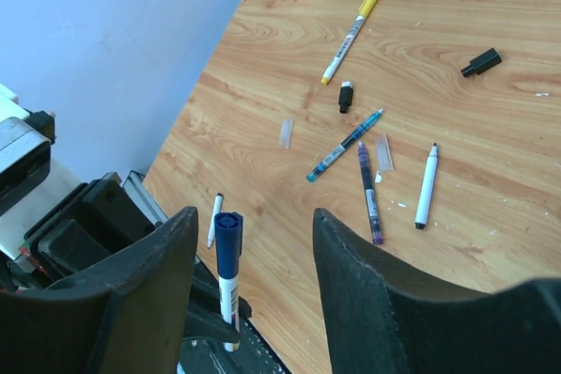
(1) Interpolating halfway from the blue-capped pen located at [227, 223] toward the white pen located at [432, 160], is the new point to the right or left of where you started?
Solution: Right.
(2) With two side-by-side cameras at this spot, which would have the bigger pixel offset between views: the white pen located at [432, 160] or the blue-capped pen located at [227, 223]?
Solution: The blue-capped pen.
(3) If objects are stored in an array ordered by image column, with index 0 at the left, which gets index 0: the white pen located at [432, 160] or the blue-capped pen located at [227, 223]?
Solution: The blue-capped pen.
